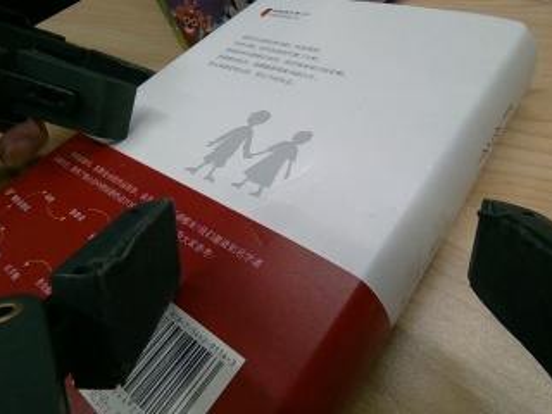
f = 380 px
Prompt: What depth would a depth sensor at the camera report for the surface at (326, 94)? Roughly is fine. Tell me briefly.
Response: Looks like 14 cm.

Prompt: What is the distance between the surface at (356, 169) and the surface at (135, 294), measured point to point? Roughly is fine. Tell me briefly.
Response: Around 7 cm, point to point.

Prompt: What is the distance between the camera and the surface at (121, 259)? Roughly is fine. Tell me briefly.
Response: Roughly 7 cm from the viewpoint.

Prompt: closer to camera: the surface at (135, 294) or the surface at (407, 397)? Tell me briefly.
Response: The surface at (135, 294).

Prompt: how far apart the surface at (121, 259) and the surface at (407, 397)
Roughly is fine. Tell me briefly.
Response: ~9 cm

